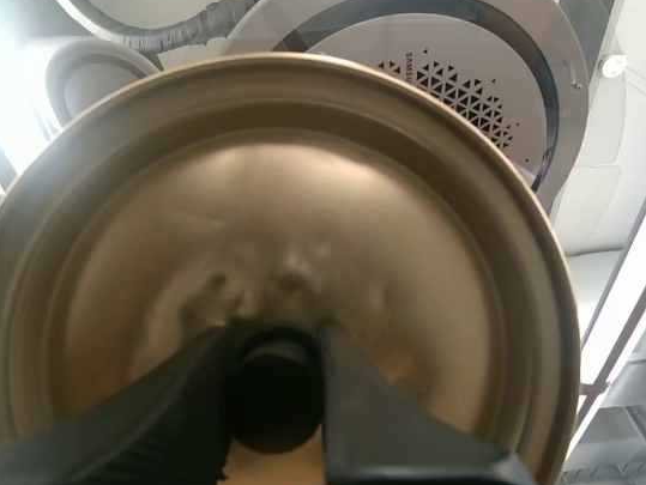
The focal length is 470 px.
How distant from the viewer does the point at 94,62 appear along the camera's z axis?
1.03m

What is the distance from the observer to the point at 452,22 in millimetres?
858

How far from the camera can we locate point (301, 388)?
118mm

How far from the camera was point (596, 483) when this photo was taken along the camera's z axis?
288.4 centimetres

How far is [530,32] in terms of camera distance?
88.3cm

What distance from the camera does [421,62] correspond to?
0.91 meters

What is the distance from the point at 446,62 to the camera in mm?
902
